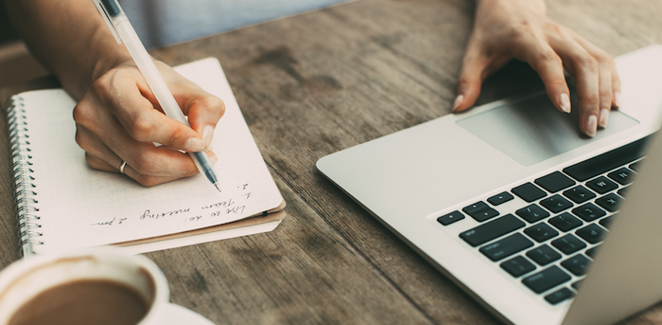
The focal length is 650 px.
Operator: Report the depth value at the notebook spiral binding.
Robot: 0.415 m
Operator: Report the depth value at the laptop key at (x=606, y=161).
Robot: 0.416 m
Operator: Report the depth value at the spiral notebook.
Robot: 0.404 m
Operator: Report the depth value at the spot at pixel (x=398, y=239).
Robot: 0.381 m
Operator: Report the depth value at the spot at pixel (x=586, y=177).
Robot: 0.401 m
Operator: Report the depth value at the spot at pixel (x=70, y=261).
Robot: 0.290 m
